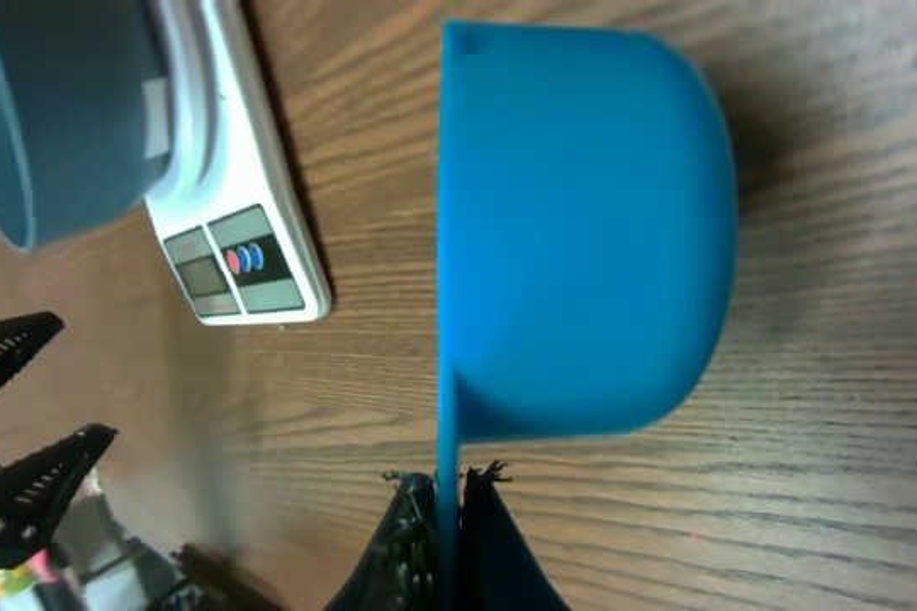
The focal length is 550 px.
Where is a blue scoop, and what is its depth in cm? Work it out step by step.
Position in the image: (578, 238)
Endpoints: (438, 297), (729, 297)
Span in the image = 729 − 438 = 291 px
True span ≈ 4.7 cm
Distance from the camera = focal length × true span / span in the image = 550 × 4.7 / 291 = 8.9 cm
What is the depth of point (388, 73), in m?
0.210
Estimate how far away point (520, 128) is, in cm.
8.4
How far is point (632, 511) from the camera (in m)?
0.193
